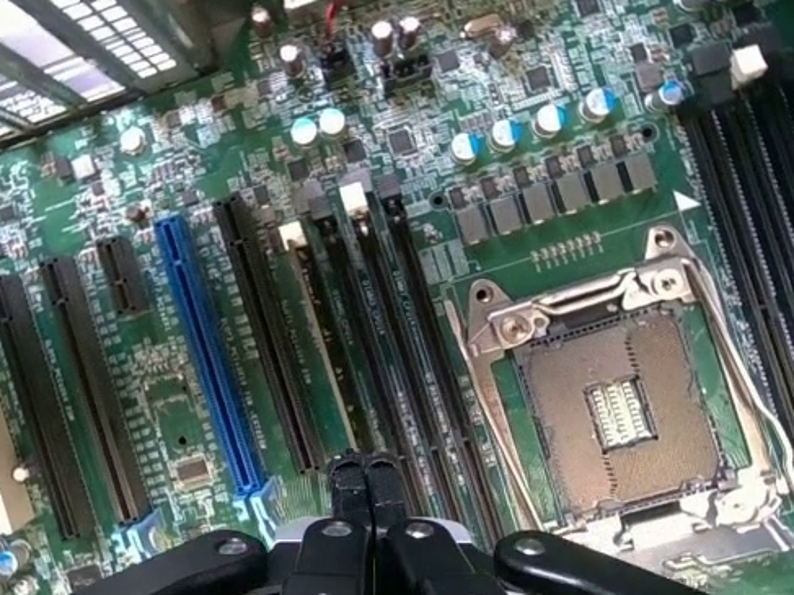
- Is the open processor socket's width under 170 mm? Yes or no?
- yes
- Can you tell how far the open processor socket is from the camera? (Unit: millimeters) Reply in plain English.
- I'd say 198 mm.
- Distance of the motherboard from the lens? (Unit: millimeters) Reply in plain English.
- 203 mm or so.
